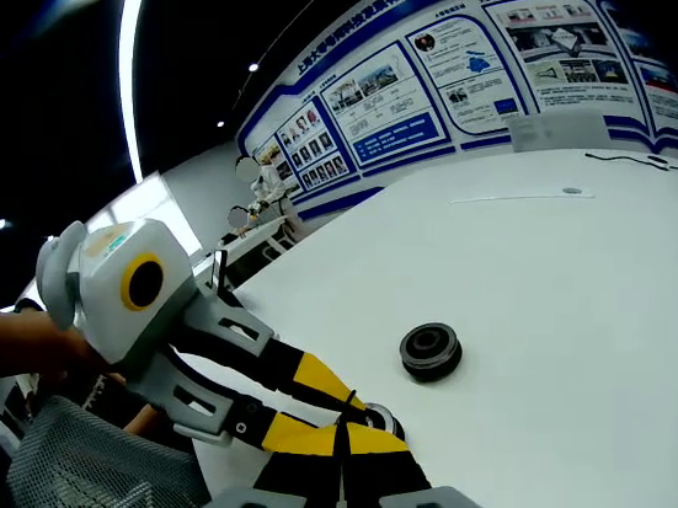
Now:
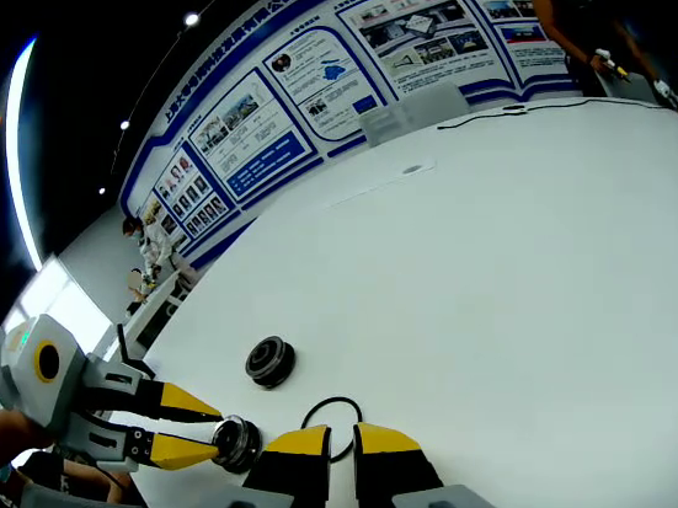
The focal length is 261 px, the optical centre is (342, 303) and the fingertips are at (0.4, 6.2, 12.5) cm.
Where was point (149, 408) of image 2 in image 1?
[273, 379]
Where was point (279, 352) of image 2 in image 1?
[452, 347]
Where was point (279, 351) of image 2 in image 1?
[452, 346]
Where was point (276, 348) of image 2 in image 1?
[448, 341]
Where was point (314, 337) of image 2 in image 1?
[483, 340]
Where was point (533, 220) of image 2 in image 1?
out of view
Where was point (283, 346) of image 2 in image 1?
[455, 341]
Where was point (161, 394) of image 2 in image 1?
[297, 366]
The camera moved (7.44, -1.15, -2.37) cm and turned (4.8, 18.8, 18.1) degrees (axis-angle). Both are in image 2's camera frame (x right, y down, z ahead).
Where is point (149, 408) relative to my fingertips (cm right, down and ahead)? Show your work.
Match in image 1: (273, 379)
Lens distortion: too large to triangulate
Depth by eye ≈ 14.2 cm
Right of the camera ≈ -14.3 cm
Down from the camera ≈ 7.8 cm
From the fingertips = (right, down, depth) − fingertips = (-14.3, 7.8, 14.2) − (0.4, 6.2, 12.5) = (-14.7, 1.6, 1.7) cm
Would the fingertips close on that exact spot? no
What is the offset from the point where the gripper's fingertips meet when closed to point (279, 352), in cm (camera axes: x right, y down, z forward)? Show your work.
Match in image 1: (452, 347)
Lens distortion: too large to triangulate
Depth by eye ≈ 19.6 cm
Right of the camera = (x − centre x) × depth ÷ focal length = (279 − 342) × 19.6 ÷ 261 = -4.7 cm
Down from the camera = (y − centre y) × depth ÷ focal length = (352 − 303) × 19.6 ÷ 261 = 3.7 cm
From the fingertips = (right, down, depth) − fingertips = (-4.7, 3.7, 19.6) − (0.4, 6.2, 12.5) = (-5.1, -2.5, 7.1) cm
Would the fingertips close on that exact spot? no
